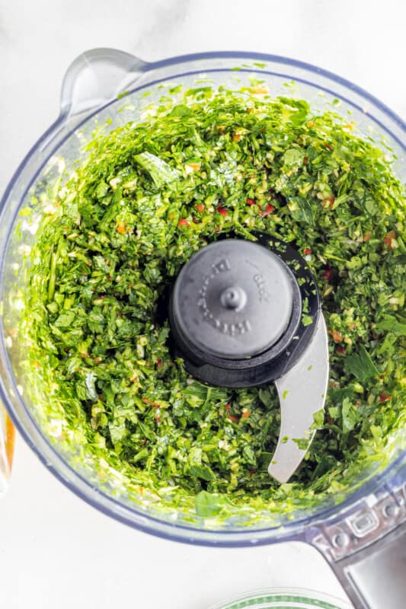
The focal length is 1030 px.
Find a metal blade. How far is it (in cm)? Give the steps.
Pixel: (300, 403)
Edges: (279, 481), (323, 317)
Apparent size = √((323 − 279)² + (481 − 317)²) = 170 px
Actual size ≈ 7.3 cm
Depth = focal length × actual size / apparent size = 1030 × 7.3 / 170 = 44.2 cm
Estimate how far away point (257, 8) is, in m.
0.506
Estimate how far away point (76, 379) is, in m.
0.448
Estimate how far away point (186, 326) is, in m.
0.422
